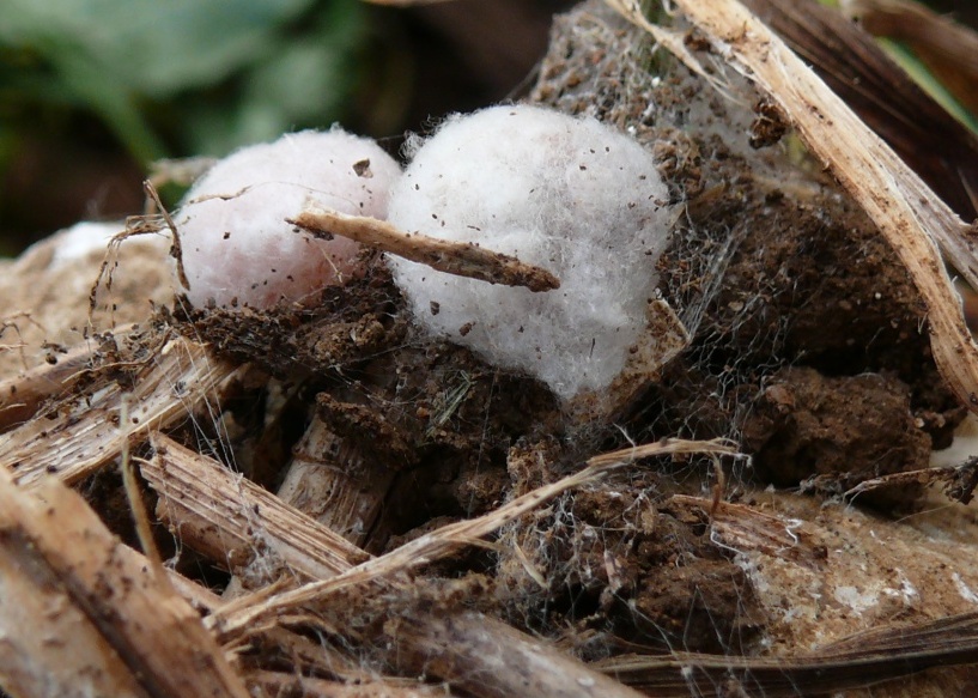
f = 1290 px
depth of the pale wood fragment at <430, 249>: 2in.
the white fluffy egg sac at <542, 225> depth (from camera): 2in.
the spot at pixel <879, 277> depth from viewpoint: 2in.
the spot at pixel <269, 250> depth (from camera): 2in.
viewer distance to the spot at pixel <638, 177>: 2in.
